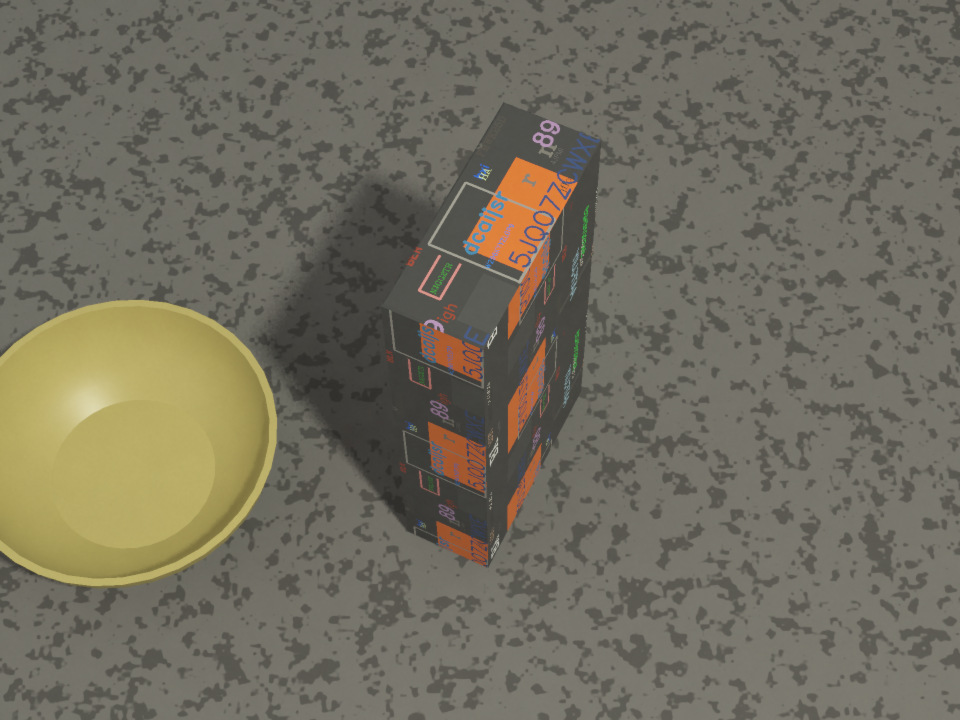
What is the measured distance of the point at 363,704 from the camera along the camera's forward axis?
0.678 meters

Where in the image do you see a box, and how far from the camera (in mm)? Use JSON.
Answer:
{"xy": [492, 330], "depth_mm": 550}

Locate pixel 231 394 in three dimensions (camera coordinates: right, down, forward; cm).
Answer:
(-10.2, 1.4, 72.5)

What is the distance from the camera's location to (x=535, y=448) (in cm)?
69.6

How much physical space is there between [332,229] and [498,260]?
0.234 metres

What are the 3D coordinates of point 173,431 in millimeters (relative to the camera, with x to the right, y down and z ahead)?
(-127, 30, 731)

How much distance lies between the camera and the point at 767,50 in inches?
32.60

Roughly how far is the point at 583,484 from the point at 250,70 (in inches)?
10.28

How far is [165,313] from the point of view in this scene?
2.371 feet

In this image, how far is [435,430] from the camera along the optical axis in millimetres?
615

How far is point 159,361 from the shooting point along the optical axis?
28.95 inches

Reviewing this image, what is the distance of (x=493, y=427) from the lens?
606 mm

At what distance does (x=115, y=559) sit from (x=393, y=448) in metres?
0.121

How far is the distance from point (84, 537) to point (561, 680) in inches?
7.84

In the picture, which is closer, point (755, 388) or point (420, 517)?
point (420, 517)

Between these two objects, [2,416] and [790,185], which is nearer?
[2,416]

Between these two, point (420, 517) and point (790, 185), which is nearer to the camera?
point (420, 517)

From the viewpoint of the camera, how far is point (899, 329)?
29.70 inches
